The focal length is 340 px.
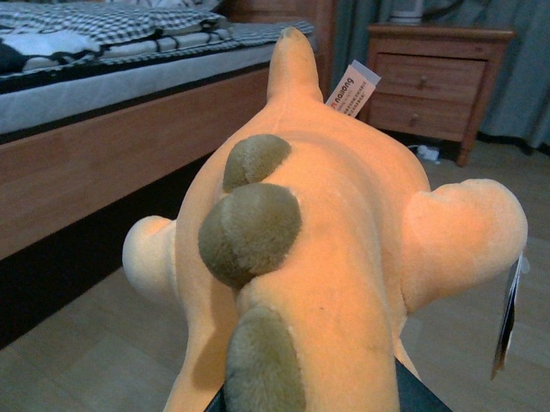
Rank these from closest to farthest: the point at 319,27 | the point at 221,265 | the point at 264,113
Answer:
the point at 221,265 < the point at 264,113 < the point at 319,27

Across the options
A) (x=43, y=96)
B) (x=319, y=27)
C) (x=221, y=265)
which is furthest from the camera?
(x=319, y=27)

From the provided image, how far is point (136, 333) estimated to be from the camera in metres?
0.738

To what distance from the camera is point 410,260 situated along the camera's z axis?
0.127m

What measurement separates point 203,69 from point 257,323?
0.835m

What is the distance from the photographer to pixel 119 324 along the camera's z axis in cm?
76.5

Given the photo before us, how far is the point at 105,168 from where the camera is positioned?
667mm

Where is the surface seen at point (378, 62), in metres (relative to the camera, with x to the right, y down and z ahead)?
(0.477, -0.679, 1.566)

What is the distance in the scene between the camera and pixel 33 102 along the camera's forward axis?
1.761 feet

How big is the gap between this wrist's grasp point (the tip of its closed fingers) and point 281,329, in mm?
41

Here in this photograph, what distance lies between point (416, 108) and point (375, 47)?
1.097ft

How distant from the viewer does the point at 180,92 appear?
0.775 m

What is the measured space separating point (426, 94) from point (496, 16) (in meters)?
0.447

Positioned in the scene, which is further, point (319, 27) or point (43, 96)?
point (319, 27)

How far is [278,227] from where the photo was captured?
0.066m

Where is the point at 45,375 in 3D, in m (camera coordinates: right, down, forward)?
(-0.438, 0.319, 0.648)

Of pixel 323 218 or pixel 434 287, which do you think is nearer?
pixel 323 218

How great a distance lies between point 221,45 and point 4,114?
1.680 ft

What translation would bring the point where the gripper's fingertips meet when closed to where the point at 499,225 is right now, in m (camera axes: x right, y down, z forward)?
(0.076, -0.017, 0.026)

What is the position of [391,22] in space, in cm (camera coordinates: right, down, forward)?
(54.8, -88.1, 159.6)

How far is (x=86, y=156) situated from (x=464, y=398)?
810mm

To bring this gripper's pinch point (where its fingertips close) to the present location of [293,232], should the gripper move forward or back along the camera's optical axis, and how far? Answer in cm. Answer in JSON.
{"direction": "back", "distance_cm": 3.3}

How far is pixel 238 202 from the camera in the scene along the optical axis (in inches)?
2.60

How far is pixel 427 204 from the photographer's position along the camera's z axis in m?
0.132

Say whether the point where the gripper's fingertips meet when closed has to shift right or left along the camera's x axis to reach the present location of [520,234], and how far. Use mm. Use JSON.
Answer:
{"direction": "right", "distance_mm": 84}

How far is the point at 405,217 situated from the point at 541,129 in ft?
6.116

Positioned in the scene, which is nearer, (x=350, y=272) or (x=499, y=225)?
(x=350, y=272)
